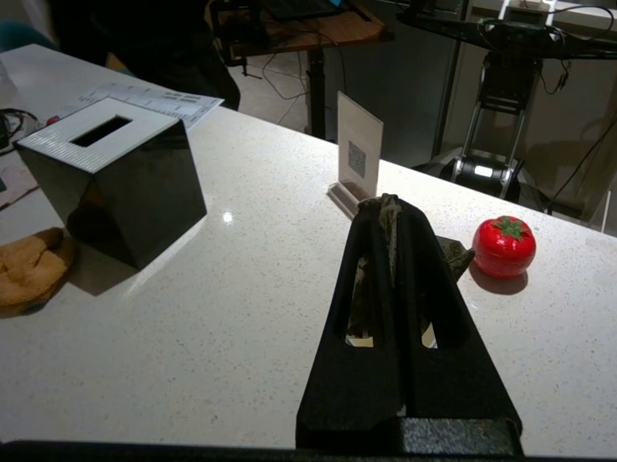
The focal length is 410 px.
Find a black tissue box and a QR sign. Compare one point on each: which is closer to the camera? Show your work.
Black tissue box: at (109, 159), depth ≈ 45.2 cm
QR sign: at (357, 156), depth ≈ 59.2 cm
Compare the depths: 45.2 < 59.2
Closer: black tissue box
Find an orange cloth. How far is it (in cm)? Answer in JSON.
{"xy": [3, 281], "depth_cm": 48.0}
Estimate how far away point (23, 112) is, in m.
0.813
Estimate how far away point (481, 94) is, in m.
1.369
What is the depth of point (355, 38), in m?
1.247
